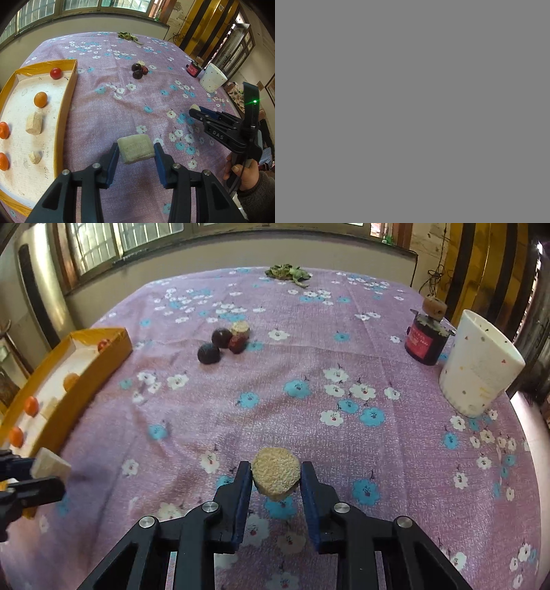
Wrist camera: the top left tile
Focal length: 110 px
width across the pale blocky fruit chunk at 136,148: 35 millimetres.
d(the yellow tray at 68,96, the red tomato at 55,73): 99 millimetres.
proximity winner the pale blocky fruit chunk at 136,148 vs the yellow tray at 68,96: The pale blocky fruit chunk.
